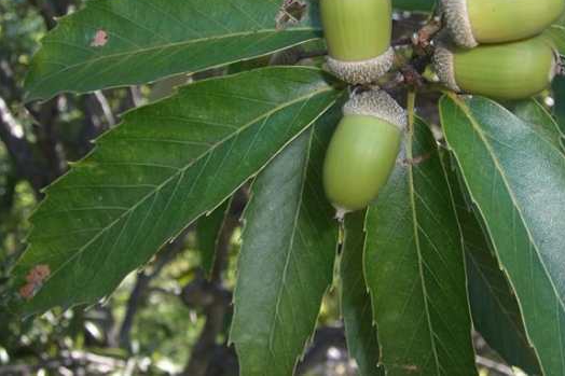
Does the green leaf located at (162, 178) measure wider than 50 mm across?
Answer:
no
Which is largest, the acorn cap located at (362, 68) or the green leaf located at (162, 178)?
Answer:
the green leaf
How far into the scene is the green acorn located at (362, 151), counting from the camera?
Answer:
259 mm
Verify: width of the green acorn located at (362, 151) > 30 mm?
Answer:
no
